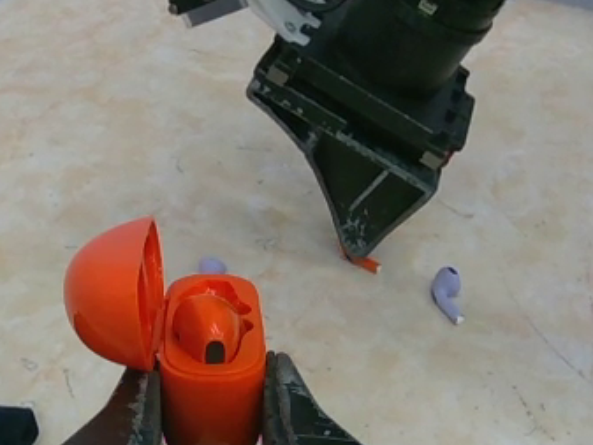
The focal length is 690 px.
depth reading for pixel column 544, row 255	417 millimetres
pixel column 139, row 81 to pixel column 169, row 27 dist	104 millimetres
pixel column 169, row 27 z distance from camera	644 millimetres
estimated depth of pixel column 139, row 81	564 millimetres
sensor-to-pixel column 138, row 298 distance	116 millimetres
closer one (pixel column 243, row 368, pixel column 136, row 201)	Pixel column 243, row 368
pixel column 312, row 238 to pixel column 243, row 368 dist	301 millimetres
